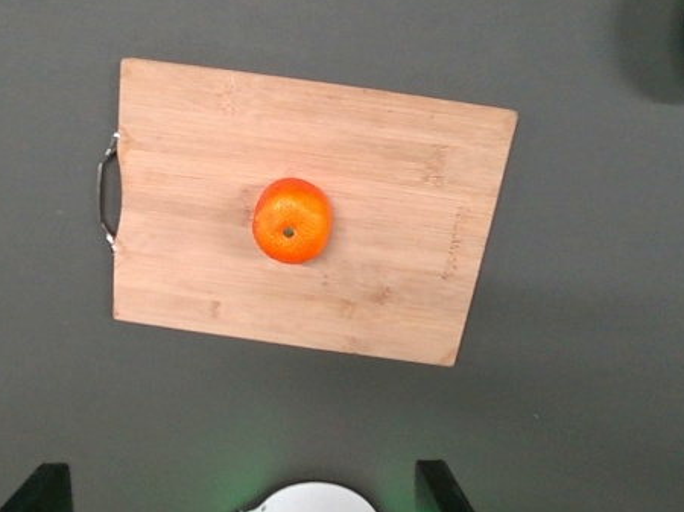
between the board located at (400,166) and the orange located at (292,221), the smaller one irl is the orange.
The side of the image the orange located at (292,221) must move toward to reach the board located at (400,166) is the right.
